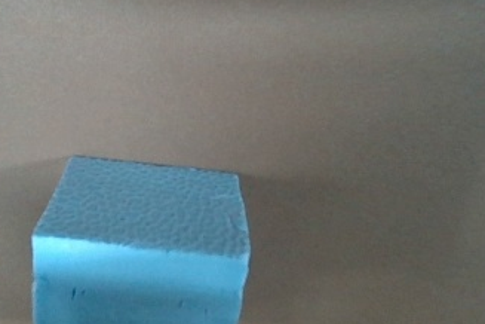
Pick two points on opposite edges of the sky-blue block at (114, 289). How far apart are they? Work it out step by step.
True span ≈ 5.4 cm
Edges: (34, 282), (241, 302)
Span in the image = √((241 − 34)² + (302 − 282)²) = 208 px
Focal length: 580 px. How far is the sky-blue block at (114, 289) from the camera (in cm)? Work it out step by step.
Depth = focal length × true span / span in the image = 580 × 5.4 / 208 = 15.1 cm
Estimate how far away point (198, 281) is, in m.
0.15
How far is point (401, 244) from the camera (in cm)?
20.7
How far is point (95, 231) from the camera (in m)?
0.15
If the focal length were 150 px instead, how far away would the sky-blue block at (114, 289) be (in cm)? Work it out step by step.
Depth = focal length × true span / span in the image = 150 × 5.4 / 208 = 3.9 cm
